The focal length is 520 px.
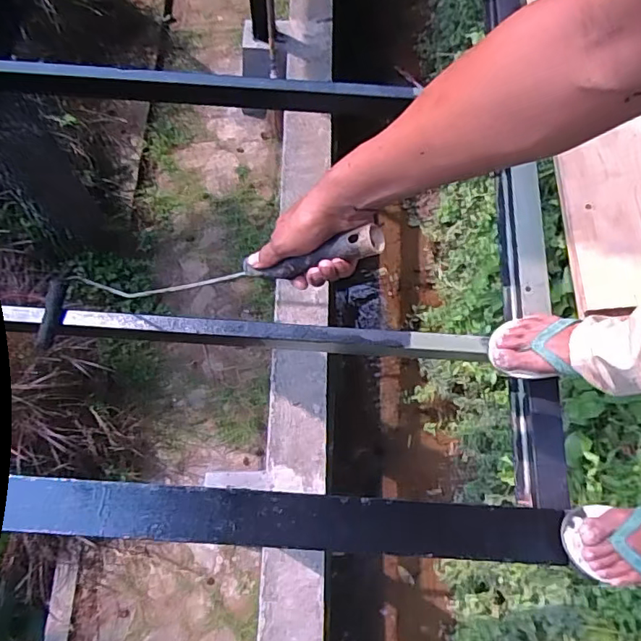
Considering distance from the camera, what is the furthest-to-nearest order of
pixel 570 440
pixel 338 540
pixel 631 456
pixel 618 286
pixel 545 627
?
pixel 545 627
pixel 570 440
pixel 631 456
pixel 618 286
pixel 338 540

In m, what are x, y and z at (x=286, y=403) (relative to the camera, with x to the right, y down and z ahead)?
(-0.180, 0.443, 2.807)

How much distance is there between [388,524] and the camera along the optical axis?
76.8cm

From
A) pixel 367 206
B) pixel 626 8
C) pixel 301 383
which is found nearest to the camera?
pixel 626 8

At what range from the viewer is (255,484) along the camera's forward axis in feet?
8.903

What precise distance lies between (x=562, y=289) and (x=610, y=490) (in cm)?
64.6

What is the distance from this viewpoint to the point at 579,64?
0.296 metres

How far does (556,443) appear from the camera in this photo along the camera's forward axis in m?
0.850

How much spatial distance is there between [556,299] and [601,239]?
934 mm

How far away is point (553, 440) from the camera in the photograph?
0.851 m

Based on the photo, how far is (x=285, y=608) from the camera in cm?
252.4

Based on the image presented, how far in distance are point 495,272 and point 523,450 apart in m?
1.604

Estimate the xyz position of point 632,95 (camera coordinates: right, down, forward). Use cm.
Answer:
(17.8, -12.8, 29.9)

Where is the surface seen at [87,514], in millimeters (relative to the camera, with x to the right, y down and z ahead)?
(-340, 283, 765)

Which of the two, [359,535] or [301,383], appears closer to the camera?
[359,535]

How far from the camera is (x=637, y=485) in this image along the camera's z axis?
140.9 centimetres

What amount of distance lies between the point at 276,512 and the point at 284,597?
2.048 meters

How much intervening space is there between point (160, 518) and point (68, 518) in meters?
0.134

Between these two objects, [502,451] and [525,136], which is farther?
[502,451]

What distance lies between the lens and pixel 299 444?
9.052 ft

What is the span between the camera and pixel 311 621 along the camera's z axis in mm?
2522

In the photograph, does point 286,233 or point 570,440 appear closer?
point 286,233

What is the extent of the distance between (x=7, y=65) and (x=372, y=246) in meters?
0.945
